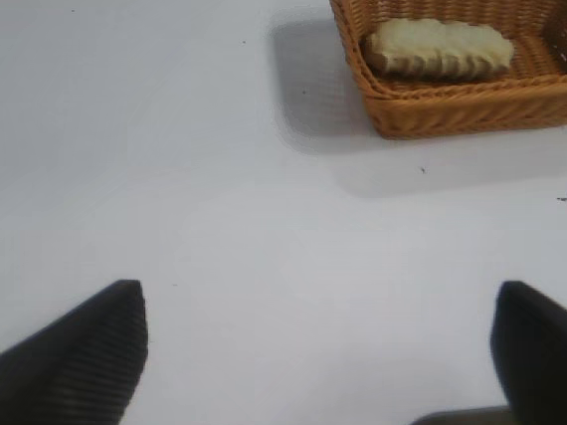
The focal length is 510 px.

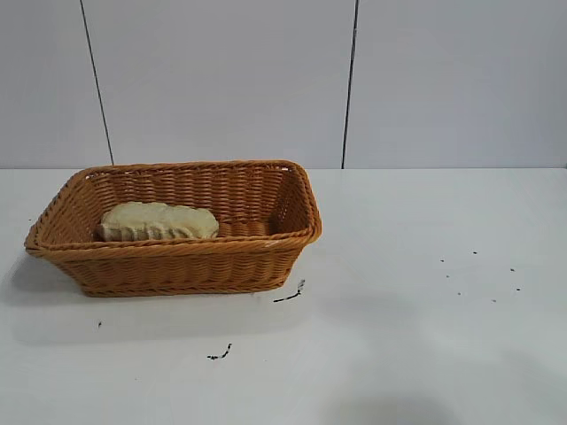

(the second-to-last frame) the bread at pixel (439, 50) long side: 131 millimetres
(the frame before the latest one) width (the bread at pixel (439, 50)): 54 millimetres
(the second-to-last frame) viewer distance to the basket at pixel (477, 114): 408 millimetres
